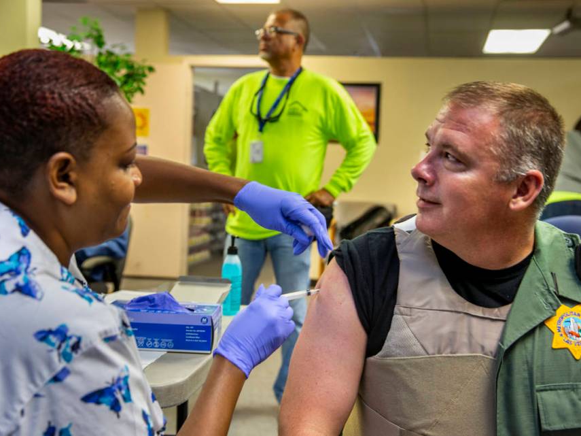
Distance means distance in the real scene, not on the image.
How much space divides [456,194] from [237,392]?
0.59 metres

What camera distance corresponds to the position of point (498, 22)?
22.6 ft

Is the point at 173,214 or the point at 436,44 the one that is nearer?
the point at 173,214

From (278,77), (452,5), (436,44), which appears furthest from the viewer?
(436,44)

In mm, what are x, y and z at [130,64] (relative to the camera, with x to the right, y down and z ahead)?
(-1215, -1164, 4498)

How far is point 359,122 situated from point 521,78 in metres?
4.34

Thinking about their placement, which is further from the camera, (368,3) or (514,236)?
(368,3)

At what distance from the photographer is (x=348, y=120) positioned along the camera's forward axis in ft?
9.96

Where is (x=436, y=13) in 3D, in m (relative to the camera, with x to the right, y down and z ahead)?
(1.65, -2.30, 6.64)

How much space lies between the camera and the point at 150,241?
22.5 feet

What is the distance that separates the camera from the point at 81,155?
0.77 metres

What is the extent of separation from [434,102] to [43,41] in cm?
424

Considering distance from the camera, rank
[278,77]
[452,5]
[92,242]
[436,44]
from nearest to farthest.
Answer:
[92,242] < [278,77] < [452,5] < [436,44]

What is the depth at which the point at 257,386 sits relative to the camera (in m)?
3.30

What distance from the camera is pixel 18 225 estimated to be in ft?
2.43

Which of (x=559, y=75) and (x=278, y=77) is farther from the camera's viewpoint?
(x=559, y=75)

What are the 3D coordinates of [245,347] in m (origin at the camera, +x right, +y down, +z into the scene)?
(-0.08, 0.23, 1.04)

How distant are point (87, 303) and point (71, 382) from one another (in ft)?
0.31

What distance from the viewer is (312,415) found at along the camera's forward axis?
1172mm

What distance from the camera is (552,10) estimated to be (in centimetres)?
636

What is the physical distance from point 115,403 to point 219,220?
7.60 metres

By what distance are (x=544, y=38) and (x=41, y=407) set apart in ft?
24.6

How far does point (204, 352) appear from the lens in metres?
1.35
